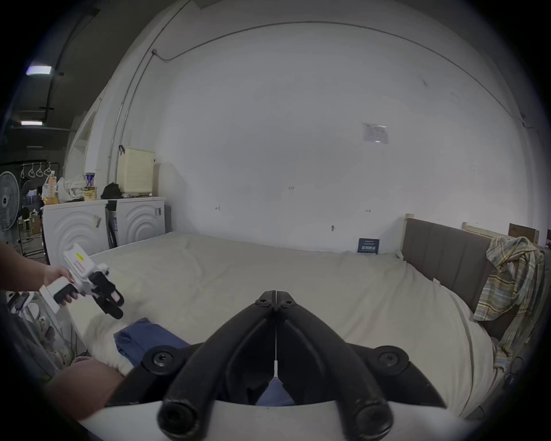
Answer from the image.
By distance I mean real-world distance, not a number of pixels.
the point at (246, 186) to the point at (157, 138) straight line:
1472 mm
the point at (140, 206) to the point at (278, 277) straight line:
1317 mm
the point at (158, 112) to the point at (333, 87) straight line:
2153 mm
